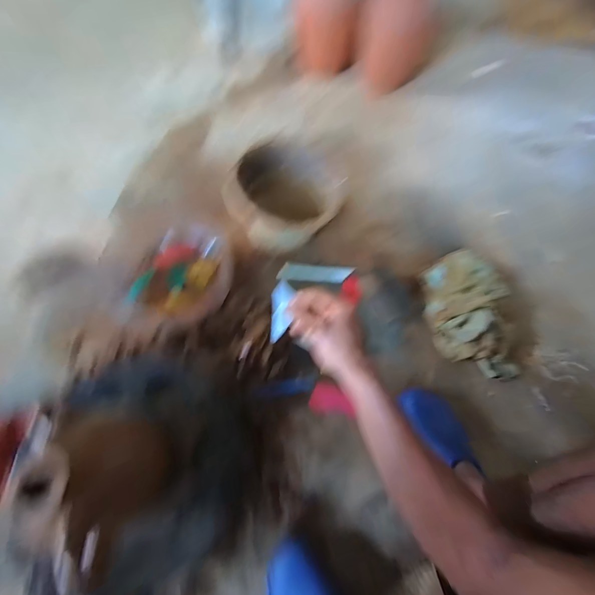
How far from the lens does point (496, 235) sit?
1066mm

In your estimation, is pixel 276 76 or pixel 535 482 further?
pixel 276 76

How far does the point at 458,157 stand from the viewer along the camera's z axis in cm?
110.0

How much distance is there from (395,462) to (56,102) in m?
1.140

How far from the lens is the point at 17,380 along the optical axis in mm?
606

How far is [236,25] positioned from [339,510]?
1.396 metres

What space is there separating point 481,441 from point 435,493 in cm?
39.5

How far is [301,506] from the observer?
53.1cm

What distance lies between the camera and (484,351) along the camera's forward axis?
0.642 meters

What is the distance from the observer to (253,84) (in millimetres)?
934

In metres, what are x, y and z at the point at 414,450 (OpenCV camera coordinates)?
(0.137, 0.179, 0.336)

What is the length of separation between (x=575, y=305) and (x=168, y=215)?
127.9 cm

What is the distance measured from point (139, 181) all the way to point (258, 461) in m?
0.734

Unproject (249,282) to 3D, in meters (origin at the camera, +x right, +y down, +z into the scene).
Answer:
(-0.116, -0.036, 0.696)

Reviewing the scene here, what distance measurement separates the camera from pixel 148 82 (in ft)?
3.047

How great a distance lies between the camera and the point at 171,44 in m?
0.921

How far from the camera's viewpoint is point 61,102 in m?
0.784

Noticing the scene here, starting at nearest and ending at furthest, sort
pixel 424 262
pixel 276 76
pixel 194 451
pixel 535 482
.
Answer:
1. pixel 535 482
2. pixel 194 451
3. pixel 424 262
4. pixel 276 76

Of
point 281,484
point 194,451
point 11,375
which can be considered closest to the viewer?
point 194,451

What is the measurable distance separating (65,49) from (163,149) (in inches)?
13.75

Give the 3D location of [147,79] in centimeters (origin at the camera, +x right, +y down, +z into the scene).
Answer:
(-48.1, -70.0, 92.4)

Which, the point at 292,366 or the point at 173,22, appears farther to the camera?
the point at 173,22

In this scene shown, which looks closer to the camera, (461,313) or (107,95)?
(461,313)
